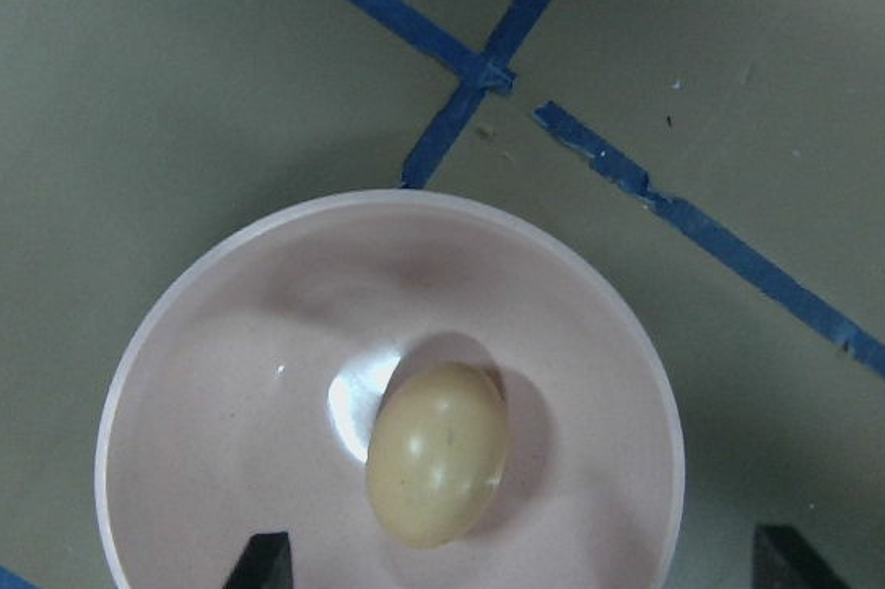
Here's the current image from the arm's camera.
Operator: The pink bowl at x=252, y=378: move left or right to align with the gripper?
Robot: right
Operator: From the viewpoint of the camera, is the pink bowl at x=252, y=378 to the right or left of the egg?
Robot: left
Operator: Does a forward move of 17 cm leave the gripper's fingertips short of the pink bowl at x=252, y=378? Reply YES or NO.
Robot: NO
